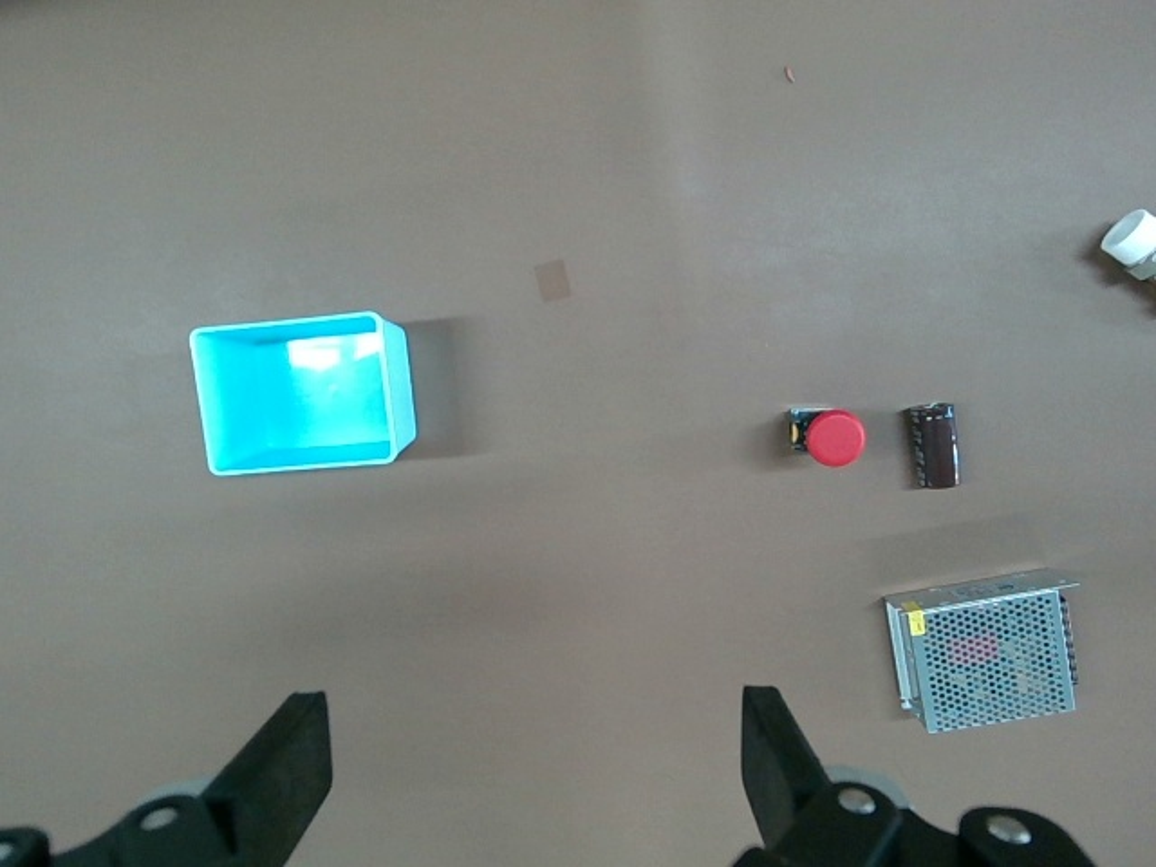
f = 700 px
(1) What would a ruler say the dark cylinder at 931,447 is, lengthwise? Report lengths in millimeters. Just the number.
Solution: 65
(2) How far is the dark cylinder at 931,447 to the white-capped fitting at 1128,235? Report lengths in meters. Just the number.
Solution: 0.194
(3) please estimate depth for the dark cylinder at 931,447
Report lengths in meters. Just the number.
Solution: 0.525
